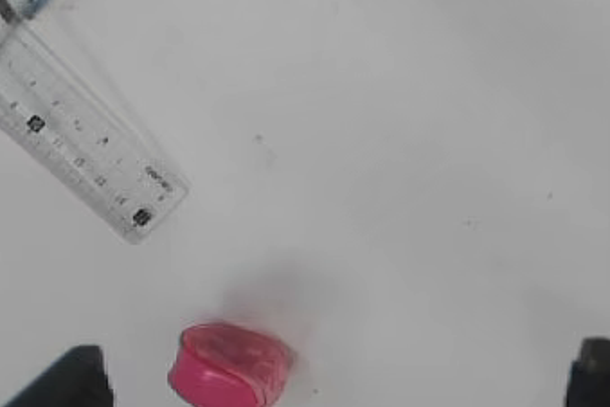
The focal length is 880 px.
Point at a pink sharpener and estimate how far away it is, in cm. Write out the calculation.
Position in the image: (233, 370)
Edge pixels: (178, 355), (281, 389)
Size in pixels = sqrt((281 - 178)**2 + (389 - 355)**2) = 108 px
Physical size ~ 3.8 cm
Distance = focal length * physical size / size in pixels = 880 * 3.8 / 108 = 31.0 cm
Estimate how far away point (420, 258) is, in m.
0.317
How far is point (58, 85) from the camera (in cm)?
32.0
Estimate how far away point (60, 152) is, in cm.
32.3
